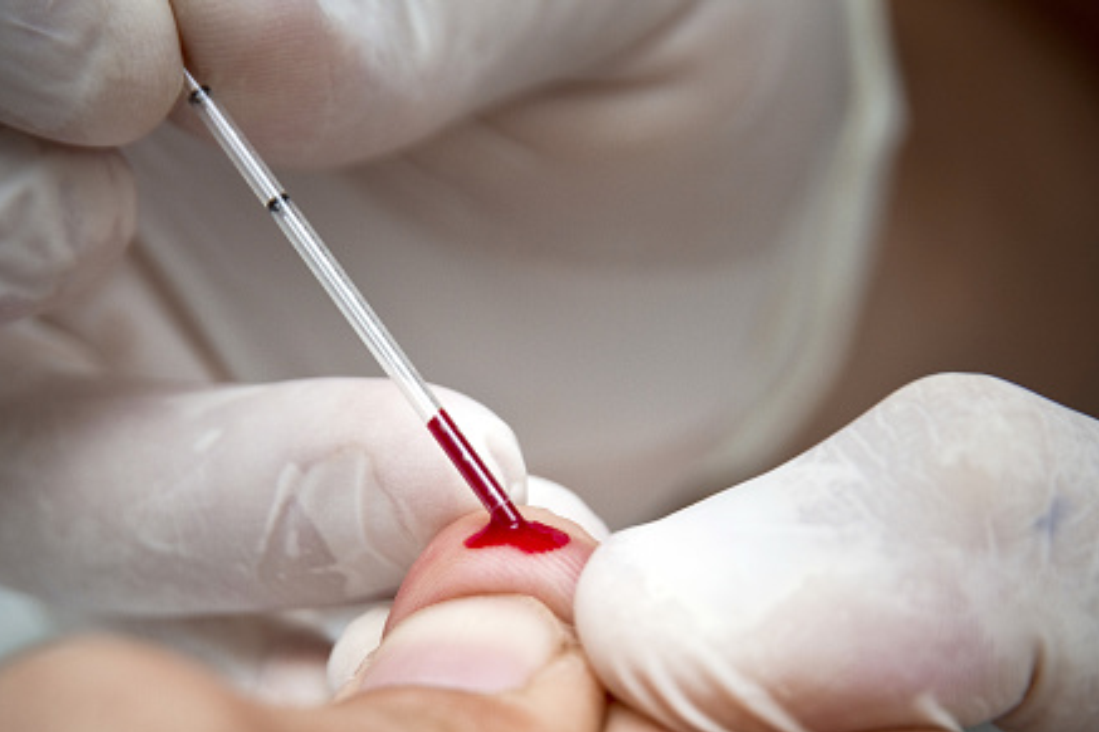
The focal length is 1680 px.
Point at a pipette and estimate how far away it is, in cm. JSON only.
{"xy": [373, 335], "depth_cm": 13.6}
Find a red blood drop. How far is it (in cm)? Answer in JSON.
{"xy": [519, 537], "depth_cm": 12.4}
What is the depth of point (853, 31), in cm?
19.6
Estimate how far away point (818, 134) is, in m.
0.197
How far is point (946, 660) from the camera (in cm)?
10.7
